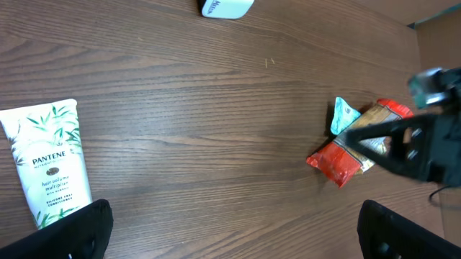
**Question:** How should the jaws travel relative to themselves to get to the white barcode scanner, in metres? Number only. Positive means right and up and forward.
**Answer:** [+0.012, +0.081, +0.392]

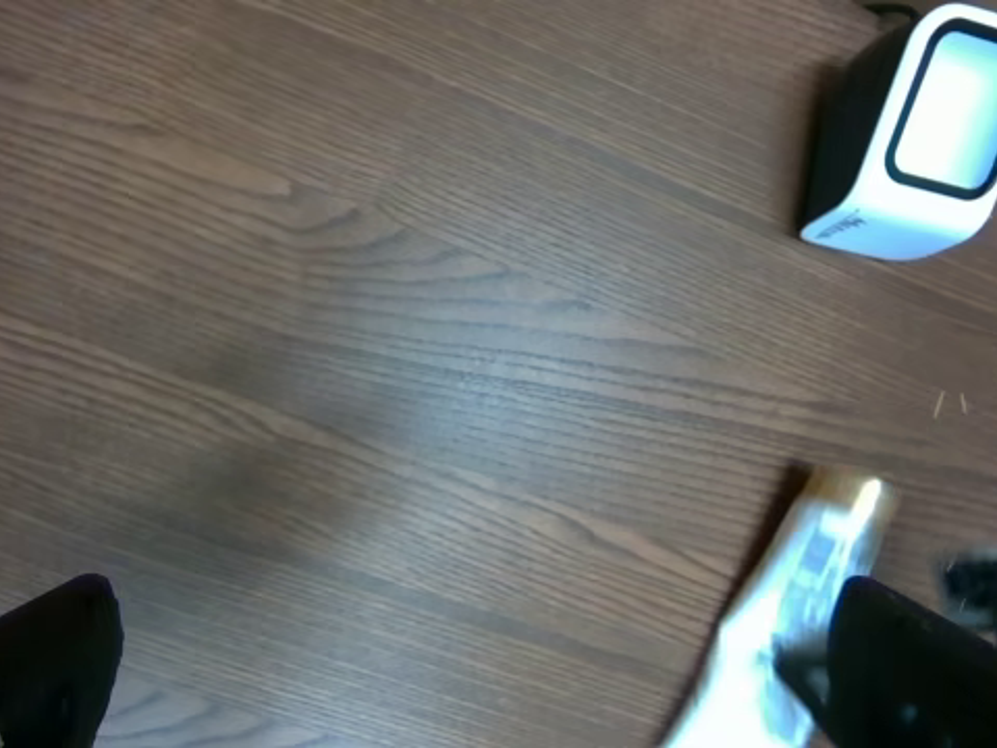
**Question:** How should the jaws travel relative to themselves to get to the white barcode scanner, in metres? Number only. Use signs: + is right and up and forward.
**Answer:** [+0.254, +0.046, +0.319]

